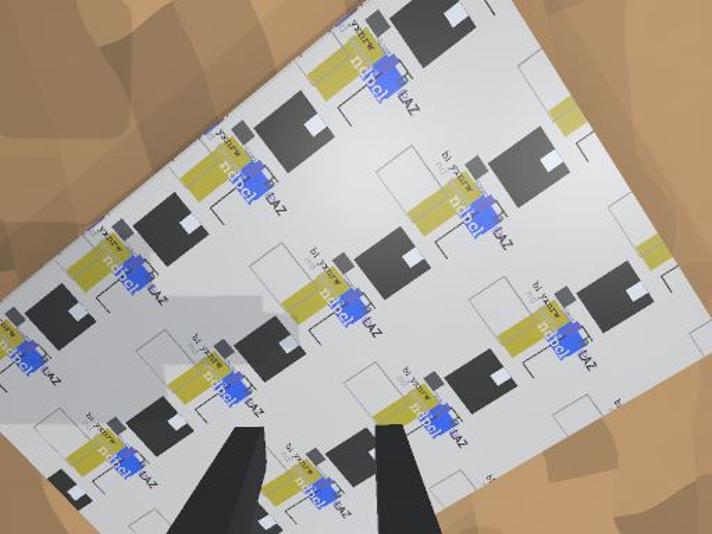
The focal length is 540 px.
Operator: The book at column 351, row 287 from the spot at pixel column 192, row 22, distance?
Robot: 9.5 cm.
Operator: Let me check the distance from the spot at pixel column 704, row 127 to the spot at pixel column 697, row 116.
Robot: 0.4 cm.
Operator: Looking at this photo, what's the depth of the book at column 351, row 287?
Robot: 17.3 cm.
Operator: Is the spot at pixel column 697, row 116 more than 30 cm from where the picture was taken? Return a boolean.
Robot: False
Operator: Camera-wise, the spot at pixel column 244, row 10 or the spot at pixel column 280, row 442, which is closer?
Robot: The spot at pixel column 244, row 10.
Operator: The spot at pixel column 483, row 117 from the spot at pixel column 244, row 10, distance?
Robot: 7.9 cm.
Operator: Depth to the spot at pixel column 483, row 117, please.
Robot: 15.8 cm.
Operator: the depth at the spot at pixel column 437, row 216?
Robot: 16.6 cm.
